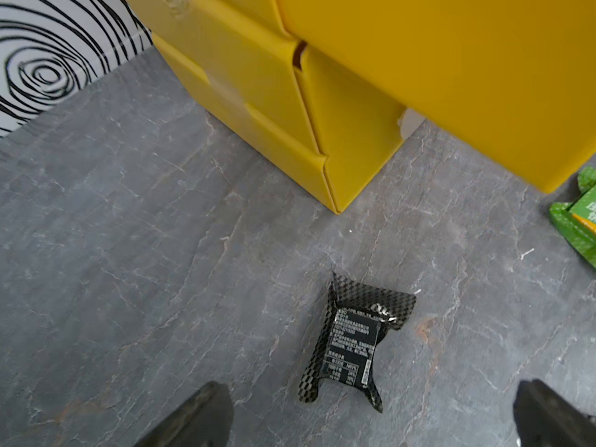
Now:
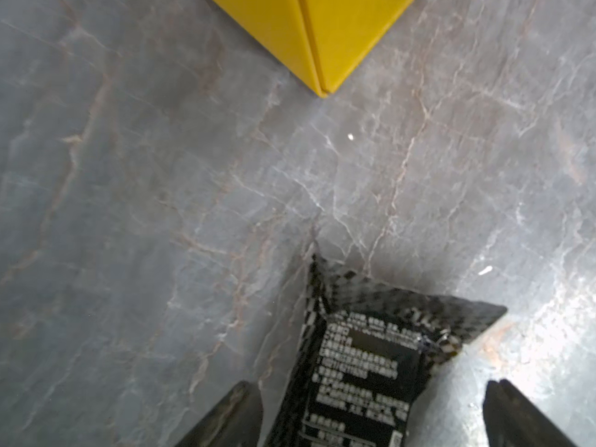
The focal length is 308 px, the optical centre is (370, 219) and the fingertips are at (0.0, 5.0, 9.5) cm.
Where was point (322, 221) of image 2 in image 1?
[336, 270]
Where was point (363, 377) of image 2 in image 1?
[352, 333]
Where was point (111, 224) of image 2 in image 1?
[239, 274]
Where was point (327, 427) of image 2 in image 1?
[336, 357]
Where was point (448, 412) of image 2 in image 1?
[401, 365]
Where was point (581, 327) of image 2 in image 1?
[470, 319]
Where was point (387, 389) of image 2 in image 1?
[364, 339]
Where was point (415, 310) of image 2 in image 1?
[378, 305]
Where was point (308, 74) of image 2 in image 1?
[330, 205]
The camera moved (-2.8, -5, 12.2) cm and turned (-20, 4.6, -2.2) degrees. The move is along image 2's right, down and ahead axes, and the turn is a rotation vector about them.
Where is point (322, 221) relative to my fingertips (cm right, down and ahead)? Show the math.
In image 1: (336, 270)
Lens distortion: small, but non-square pixels can throw off triangulation
Depth ≈ 11.8 cm
Right of the camera = (x − centre x) × depth ÷ focal length = (322 − 370) × 11.8 ÷ 308 = -1.8 cm
Down from the camera = (y − centre y) × depth ÷ focal length = (221 − 219) × 11.8 ÷ 308 = 0.1 cm
From the fingertips = (right, down, depth) − fingertips = (-1.8, 0.1, 11.8) − (0.0, 5.0, 9.5) = (-1.8, -4.9, 2.3) cm
Would the fingertips close on that exact spot? no
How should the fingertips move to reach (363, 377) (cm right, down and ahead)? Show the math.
In image 1: (352, 333)
Lens distortion: small
With the camera's turn undone = (352, 333) rotated by (20, -4.6, 2.2) degrees = (327, 220)
Shift in y = 220 − 377 = -157 px
Pixels from centre = 220 − 219 = 1 px
Depth = (focal length × move down − pixels from centre × move ahead) ÷ shift = (308 × (-5) − 1 × 12.2) ÷ (-157) = (-1540 − 12.2) ÷ (-157) = -1552.2 ÷ (-157) = 9.9 cm
Right of the camera ≈ -0.2 cm
Down from the camera ≈ 4.8 cm
From the fingertips = (right, down, depth) − fingertips = (-0.2, 4.8, 9.9) − (0.0, 5.0, 9.5) = (-0.2, -0.2, 0.4) cm
Would the fingertips close on that exact spot? yes
